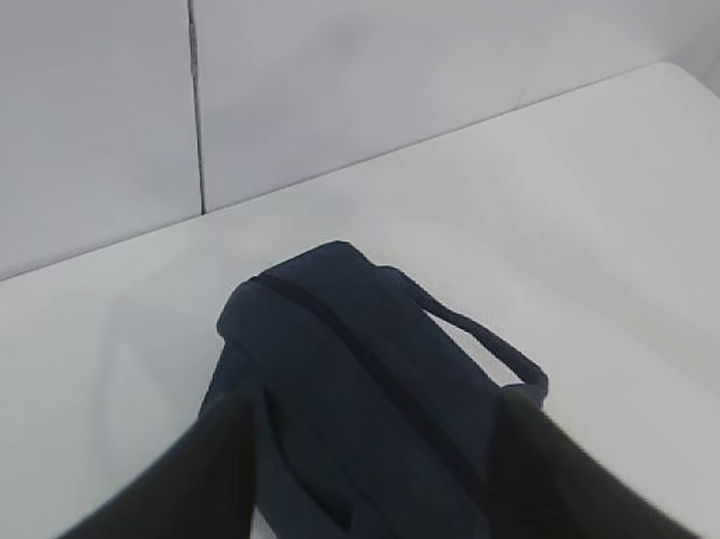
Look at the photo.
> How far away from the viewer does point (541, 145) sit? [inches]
I'd say 30.9 in.
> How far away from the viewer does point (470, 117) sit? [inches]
I'd say 30.0 in.
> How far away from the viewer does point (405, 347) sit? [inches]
I'd say 15.3 in.
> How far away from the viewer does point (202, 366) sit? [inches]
I'd say 22.2 in.
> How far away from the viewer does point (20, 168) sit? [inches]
I'd say 19.6 in.
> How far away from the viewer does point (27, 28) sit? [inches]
I'd say 16.4 in.
